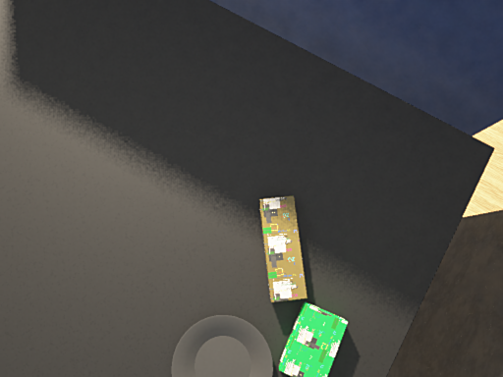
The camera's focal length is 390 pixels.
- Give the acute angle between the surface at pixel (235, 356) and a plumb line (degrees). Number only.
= 90
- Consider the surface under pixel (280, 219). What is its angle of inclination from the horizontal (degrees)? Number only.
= 0
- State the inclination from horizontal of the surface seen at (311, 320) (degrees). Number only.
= 0
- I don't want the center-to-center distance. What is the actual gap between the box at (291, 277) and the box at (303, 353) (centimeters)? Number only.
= 0.9
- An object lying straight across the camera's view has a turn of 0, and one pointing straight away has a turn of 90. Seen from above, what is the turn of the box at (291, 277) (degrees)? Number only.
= 84
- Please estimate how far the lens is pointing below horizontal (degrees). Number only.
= 80
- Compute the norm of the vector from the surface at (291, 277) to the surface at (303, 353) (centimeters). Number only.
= 14.0
